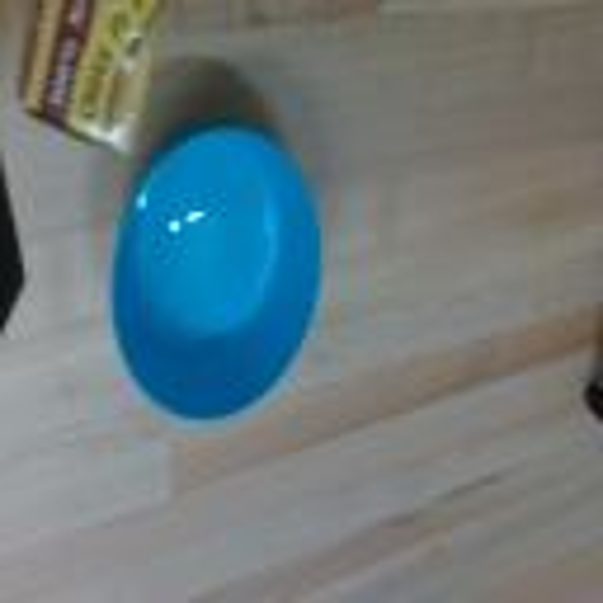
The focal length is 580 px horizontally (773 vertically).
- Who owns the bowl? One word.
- Unknown
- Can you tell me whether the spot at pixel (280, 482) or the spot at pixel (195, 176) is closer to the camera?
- The spot at pixel (195, 176)
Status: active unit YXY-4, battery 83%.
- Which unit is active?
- Unit YXY-4
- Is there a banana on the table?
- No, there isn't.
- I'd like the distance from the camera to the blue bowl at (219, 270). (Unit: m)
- About 0.422 m
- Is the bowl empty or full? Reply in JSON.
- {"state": "empty"}
